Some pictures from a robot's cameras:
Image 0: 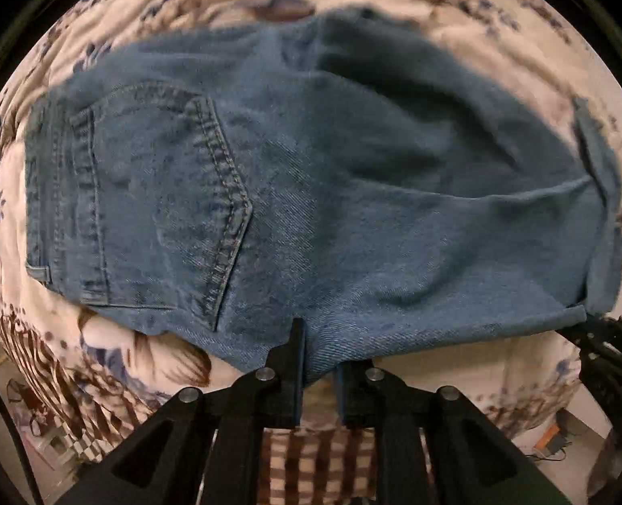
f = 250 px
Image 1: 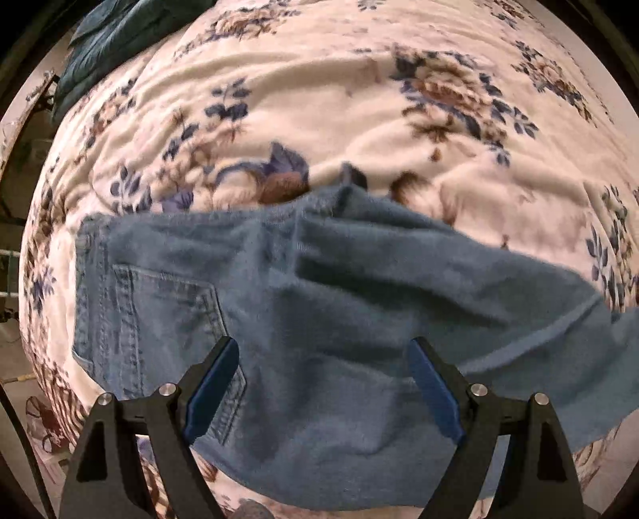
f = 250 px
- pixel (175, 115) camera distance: 22 cm
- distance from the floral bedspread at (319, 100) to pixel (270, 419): 29 cm
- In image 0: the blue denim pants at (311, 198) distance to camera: 11 cm
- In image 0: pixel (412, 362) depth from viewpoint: 16 cm
